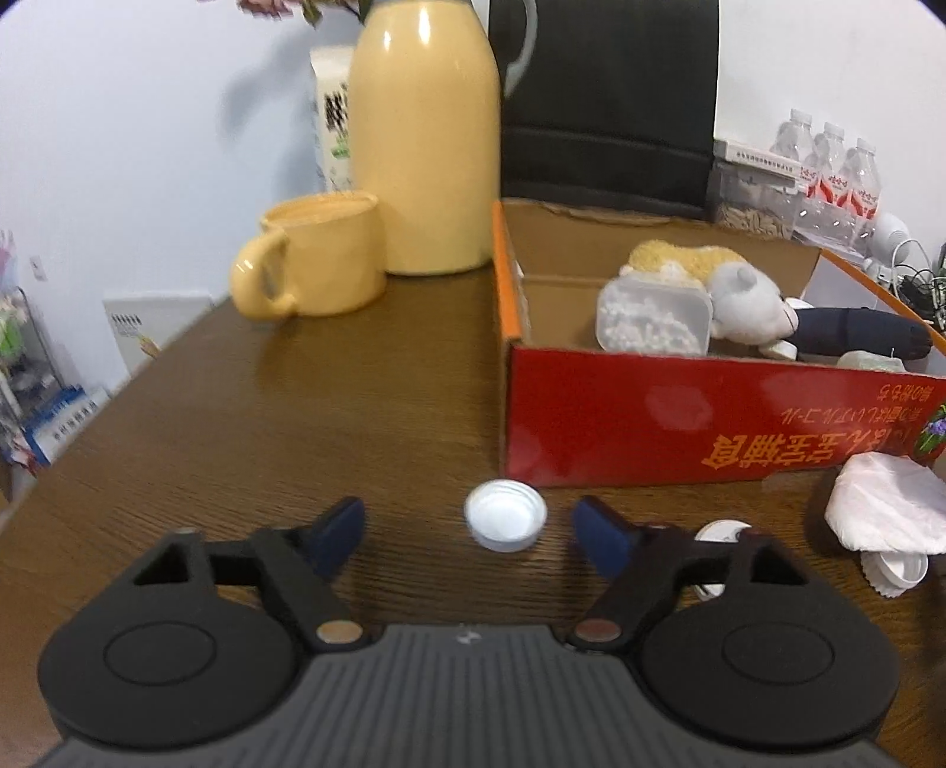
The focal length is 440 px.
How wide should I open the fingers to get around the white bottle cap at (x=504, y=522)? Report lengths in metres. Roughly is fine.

0.03 metres.

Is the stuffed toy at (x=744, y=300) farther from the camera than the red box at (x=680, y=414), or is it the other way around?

The stuffed toy.

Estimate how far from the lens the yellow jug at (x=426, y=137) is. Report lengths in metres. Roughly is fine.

0.30 metres.

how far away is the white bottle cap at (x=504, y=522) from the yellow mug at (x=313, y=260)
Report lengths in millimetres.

228 millimetres.

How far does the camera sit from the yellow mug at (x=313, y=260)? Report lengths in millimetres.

288 millimetres.

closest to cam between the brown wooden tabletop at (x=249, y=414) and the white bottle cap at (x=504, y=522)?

The white bottle cap.

